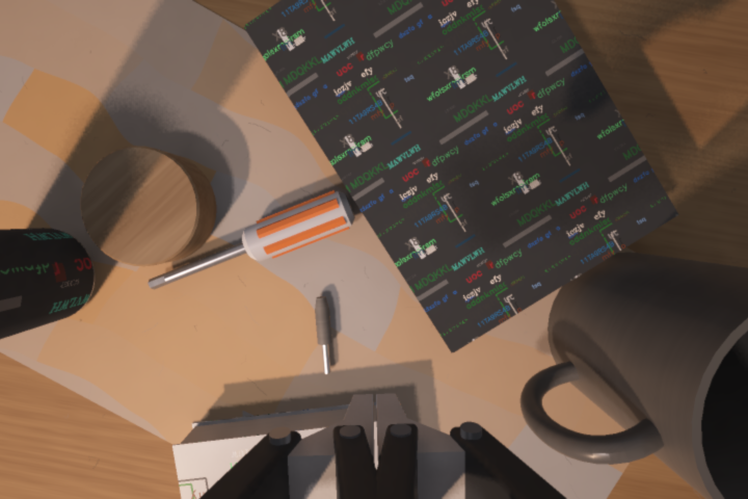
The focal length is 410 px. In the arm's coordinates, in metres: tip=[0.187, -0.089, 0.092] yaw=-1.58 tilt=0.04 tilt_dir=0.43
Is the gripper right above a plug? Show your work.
Plug: pixel (323, 330)
Going straight down, the gripper lands at: (375, 312)
Offset right in the image: about -0.030 m
Offset up in the image: about -0.007 m
Image right, in the arm's axes = (cos(yaw), sin(yaw)) = (cos(-1.58), sin(-1.58)) = (-0.009, -1.000)
Image up, in the arm's axes = (-sin(yaw), cos(yaw)) = (1.000, -0.009)
Move = offset right * image right + offset up * image up = -0.030 * (-0.009, -1.000) + (-0.007) * (1.000, -0.009) = (-0.007, 0.030) m
Target = tip + move = (0.187, -0.089) + (-0.007, 0.030) = (0.180, -0.059) m
Length of the move = sqrt((-0.007)^2 + 0.030^2) = 0.031 m
Lined up (within 0.02 m)? 0.031 >= 0.02, so no
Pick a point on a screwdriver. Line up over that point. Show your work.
Screwdriver: pixel (277, 234)
Going straight down, the gripper lands at: (375, 312)
Offset right in the image: about -0.049 m
Offset up in the image: about 0.048 m
Image right, in the arm's axes = (cos(yaw), sin(yaw)) = (cos(-1.58), sin(-1.58)) = (-0.009, -1.000)
Image up, in the arm's axes = (-sin(yaw), cos(yaw)) = (1.000, -0.009)
Move = offset right * image right + offset up * image up = -0.049 * (-0.009, -1.000) + 0.048 * (1.000, -0.009) = (0.048, 0.049) m
Target = tip + move = (0.187, -0.089) + (0.048, 0.049) = (0.235, -0.040) m
Length of the move = sqrt(0.048^2 + 0.049^2) = 0.069 m
Already lined up (within 0.02 m)? 0.069 >= 0.02, so no
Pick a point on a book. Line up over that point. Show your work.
Book: pixel (466, 145)
Going straight down, the gripper lands at: (375, 312)
Offset right in the image: about 0.047 m
Offset up in the image: about 0.088 m
Image right, in the arm's axes = (cos(yaw), sin(yaw)) = (cos(-1.58), sin(-1.58)) = (-0.009, -1.000)
Image up, in the arm's axes = (-sin(yaw), cos(yaw)) = (1.000, -0.009)
Move = offset right * image right + offset up * image up = 0.047 * (-0.009, -1.000) + 0.088 * (1.000, -0.009) = (0.088, -0.048) m
Target = tip + move = (0.187, -0.089) + (0.088, -0.048) = (0.275, -0.137) m
Length of the move = sqrt(0.088^2 + (-0.048)^2) = 0.100 m
Already lined up (within 0.02 m)? 0.100 >= 0.02, so no
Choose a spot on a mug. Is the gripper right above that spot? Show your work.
Mug: pixel (668, 362)
Going straight down, the gripper lands at: (375, 312)
Offset right in the image: about 0.101 m
Offset up in the image: about 0.002 m
Image right, in the arm's axes = (cos(yaw), sin(yaw)) = (cos(-1.58), sin(-1.58)) = (-0.009, -1.000)
Image up, in the arm's axes = (-sin(yaw), cos(yaw)) = (1.000, -0.009)
Move = offset right * image right + offset up * image up = 0.101 * (-0.009, -1.000) + 0.002 * (1.000, -0.009) = (0.001, -0.101) m
Target = tip + move = (0.187, -0.089) + (0.001, -0.101) = (0.188, -0.190) m
Length of the move = sqrt(0.001^2 + (-0.101)^2) = 0.101 m
Lined up (within 0.02 m)? 0.101 >= 0.02, so no
